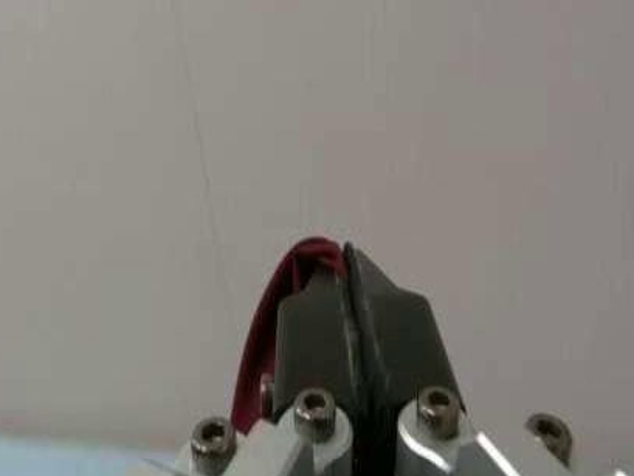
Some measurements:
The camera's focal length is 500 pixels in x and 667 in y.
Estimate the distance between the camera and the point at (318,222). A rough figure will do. 489 millimeters
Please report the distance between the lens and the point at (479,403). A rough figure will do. 489 millimeters
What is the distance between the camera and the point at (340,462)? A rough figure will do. 87 millimeters
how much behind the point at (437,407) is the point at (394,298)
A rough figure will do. 28 millimeters
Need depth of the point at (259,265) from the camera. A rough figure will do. 517 millimeters
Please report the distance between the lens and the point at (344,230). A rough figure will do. 482 millimeters
